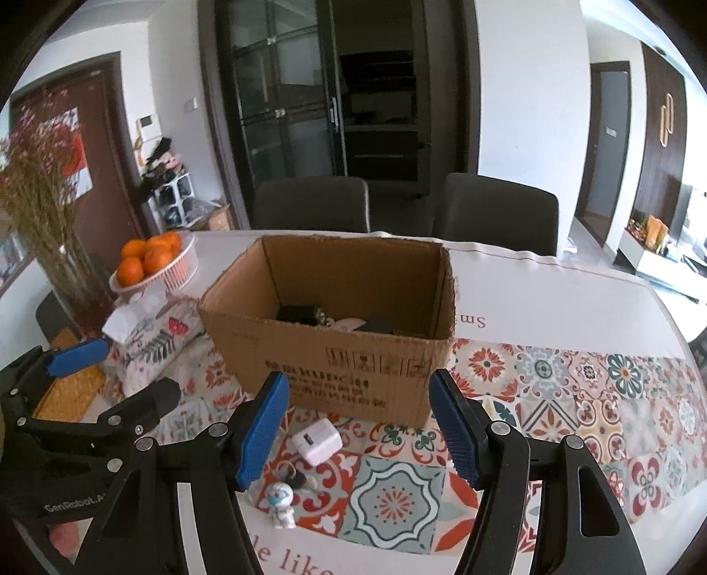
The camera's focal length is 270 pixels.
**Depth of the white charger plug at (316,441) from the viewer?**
9.3 in

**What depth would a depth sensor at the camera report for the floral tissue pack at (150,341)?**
13.2 in

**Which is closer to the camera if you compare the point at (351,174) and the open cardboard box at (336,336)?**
the open cardboard box at (336,336)

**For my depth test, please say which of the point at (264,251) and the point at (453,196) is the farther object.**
the point at (453,196)

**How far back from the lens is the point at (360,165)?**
121.1 in

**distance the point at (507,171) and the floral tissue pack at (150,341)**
59.2 in

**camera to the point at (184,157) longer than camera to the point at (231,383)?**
yes

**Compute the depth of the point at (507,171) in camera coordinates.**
43.3 in

